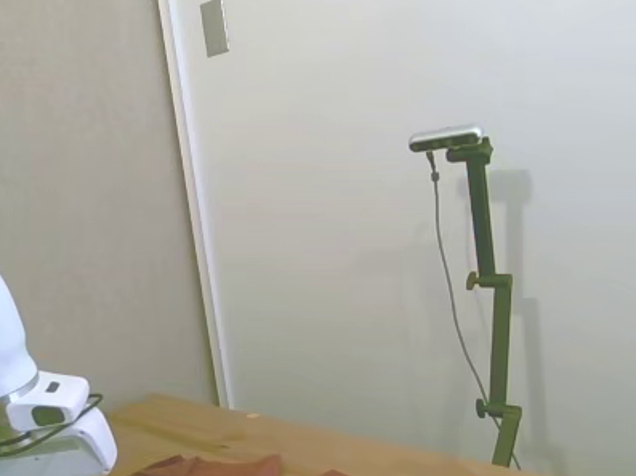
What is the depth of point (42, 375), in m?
0.702
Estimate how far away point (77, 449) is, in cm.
68.7
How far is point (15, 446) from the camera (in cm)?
68.9
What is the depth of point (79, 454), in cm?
68.9
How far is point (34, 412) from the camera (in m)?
0.652
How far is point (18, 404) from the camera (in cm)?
64.6
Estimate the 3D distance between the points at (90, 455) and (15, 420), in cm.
8.9
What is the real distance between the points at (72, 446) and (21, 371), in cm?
10.0
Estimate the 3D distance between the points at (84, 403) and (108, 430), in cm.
5.0
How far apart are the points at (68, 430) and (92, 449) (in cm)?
3.5
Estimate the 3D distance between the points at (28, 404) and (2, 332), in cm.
7.8
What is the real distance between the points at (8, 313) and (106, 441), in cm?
17.3
